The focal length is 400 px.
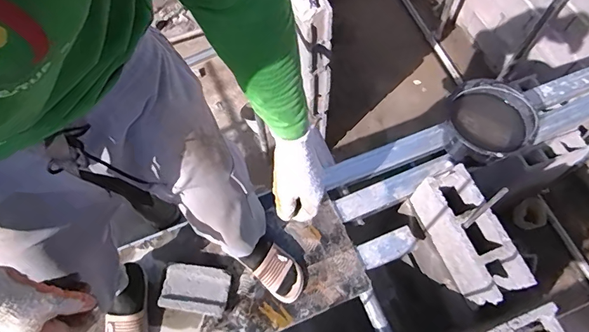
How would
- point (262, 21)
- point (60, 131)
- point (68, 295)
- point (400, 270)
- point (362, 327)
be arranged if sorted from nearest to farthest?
point (262, 21), point (60, 131), point (68, 295), point (400, 270), point (362, 327)

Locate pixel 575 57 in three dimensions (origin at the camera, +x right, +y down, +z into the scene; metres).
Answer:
(1.612, -0.621, 2.322)

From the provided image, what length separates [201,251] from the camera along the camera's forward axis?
1.217m

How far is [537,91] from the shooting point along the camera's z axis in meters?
1.389

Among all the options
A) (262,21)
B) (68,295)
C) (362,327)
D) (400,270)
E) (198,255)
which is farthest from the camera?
(362,327)

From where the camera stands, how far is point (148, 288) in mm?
1170

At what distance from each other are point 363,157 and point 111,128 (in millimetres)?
986

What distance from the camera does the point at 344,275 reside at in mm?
1177

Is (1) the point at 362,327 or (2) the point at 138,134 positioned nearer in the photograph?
(2) the point at 138,134

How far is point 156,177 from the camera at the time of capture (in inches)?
24.28

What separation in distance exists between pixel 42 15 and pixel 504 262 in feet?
3.726

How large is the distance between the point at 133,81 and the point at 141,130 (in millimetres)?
80

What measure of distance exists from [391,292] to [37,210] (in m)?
1.736

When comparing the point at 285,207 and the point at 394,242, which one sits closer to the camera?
the point at 285,207

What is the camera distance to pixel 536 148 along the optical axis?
2039 mm

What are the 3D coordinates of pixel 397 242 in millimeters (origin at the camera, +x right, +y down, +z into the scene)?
(309, 229, 1214)

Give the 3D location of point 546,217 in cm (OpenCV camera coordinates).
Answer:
(157.7, 32.3, 253.0)

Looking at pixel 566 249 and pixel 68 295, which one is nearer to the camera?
pixel 68 295

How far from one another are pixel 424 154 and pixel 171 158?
3.227 feet

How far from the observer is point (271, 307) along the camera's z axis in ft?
3.785

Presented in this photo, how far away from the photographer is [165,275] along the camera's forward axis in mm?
1160

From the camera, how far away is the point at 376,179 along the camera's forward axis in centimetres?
131.6

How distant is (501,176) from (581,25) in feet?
3.072
